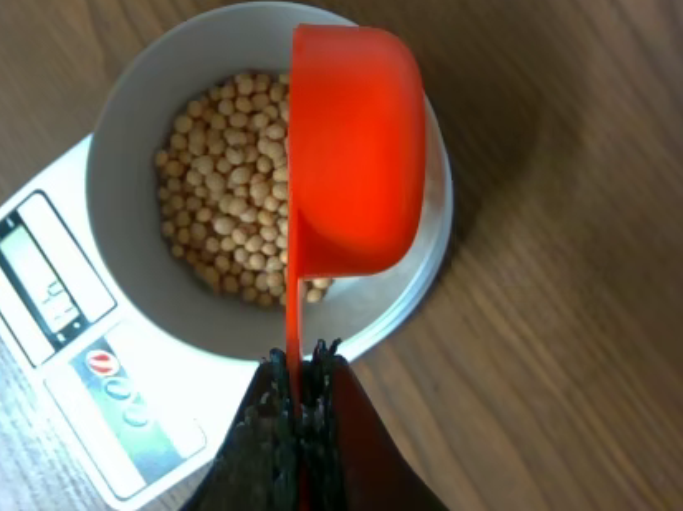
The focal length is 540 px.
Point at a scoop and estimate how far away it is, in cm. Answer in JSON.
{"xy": [356, 96], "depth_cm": 11.2}
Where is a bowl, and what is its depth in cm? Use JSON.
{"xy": [235, 40], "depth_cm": 19.3}
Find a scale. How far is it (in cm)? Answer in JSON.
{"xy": [139, 394], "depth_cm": 24.1}
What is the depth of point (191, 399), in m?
0.235
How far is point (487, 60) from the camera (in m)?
0.252
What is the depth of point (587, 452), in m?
0.236
